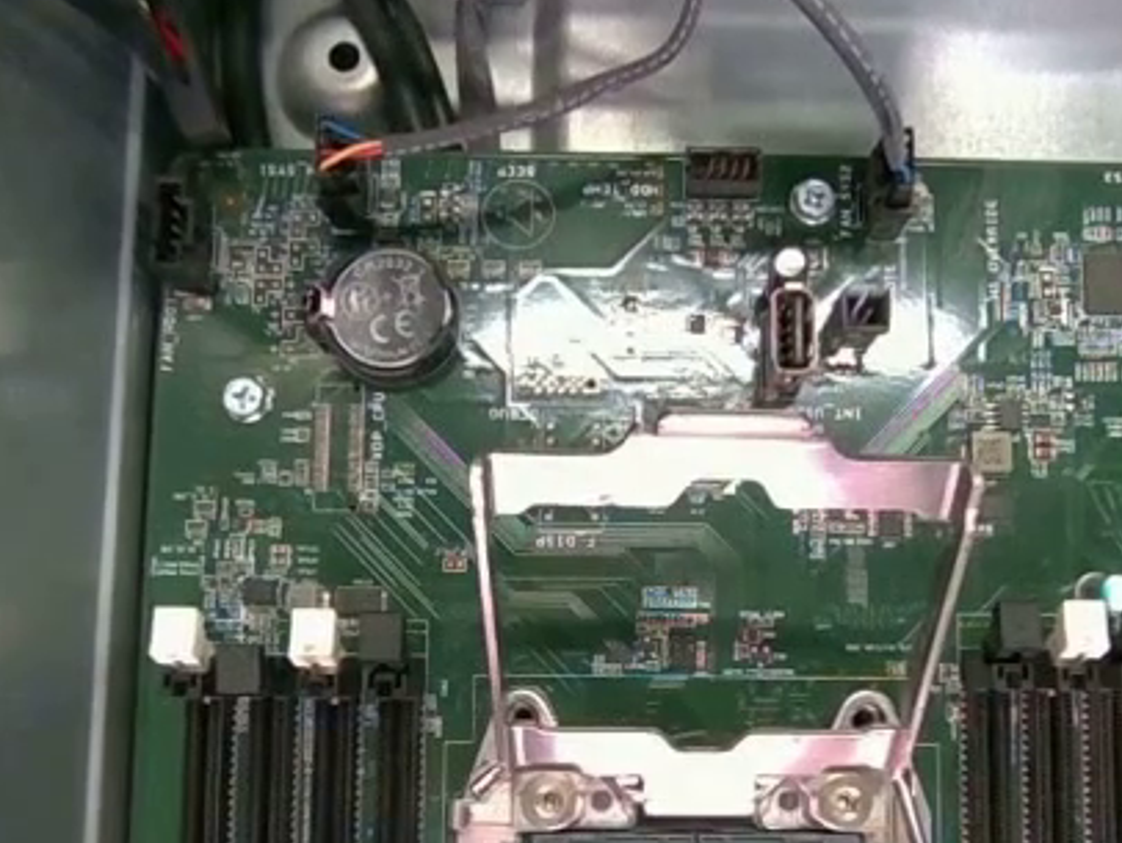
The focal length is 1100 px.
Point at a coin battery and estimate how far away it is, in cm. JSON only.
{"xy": [377, 319], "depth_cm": 17.8}
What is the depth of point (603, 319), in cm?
18.5
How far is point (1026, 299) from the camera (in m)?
0.19
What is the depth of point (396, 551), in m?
0.18
